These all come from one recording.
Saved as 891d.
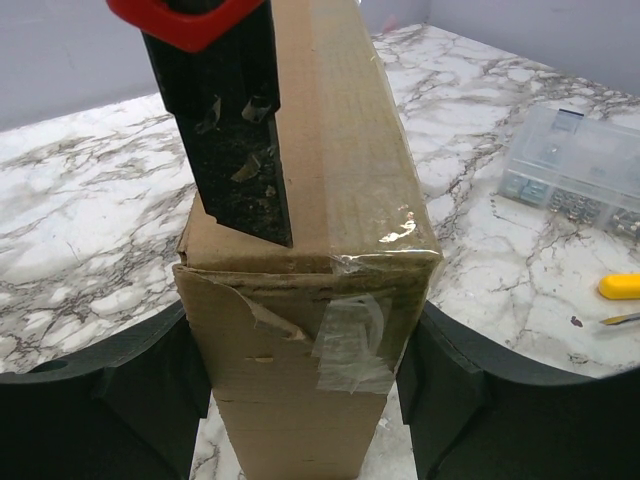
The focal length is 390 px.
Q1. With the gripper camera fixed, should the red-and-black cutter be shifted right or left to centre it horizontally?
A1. right

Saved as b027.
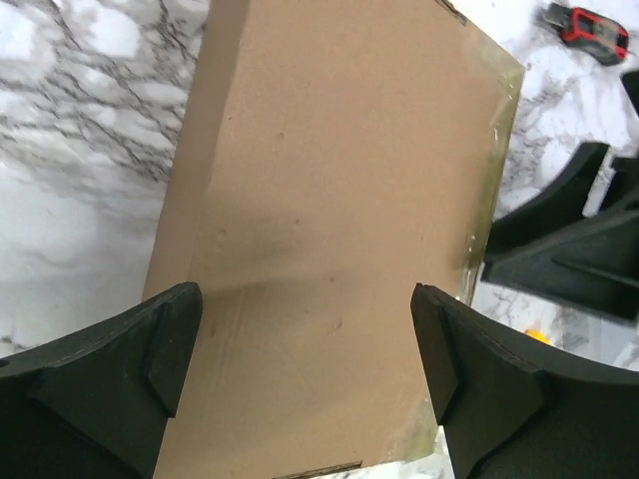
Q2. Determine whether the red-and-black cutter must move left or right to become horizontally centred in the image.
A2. left

